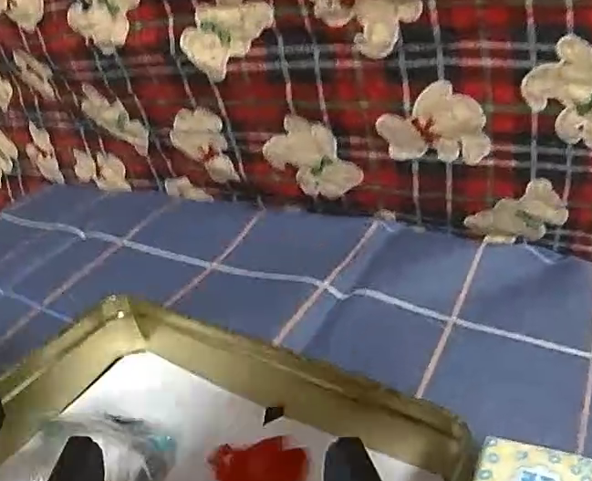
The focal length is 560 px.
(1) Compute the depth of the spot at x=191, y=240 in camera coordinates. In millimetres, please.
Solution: Roughly 435 mm from the viewpoint.
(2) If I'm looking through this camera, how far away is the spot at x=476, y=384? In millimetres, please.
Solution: Maybe 280 mm.
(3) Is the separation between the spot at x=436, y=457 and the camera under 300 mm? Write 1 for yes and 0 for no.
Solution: 1
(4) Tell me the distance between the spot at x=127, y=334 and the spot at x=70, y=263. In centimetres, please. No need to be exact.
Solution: Estimated: 16 cm.
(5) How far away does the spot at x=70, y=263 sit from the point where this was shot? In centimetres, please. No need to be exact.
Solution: Approximately 42 cm.
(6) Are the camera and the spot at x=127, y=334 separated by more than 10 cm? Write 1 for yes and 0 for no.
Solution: 1
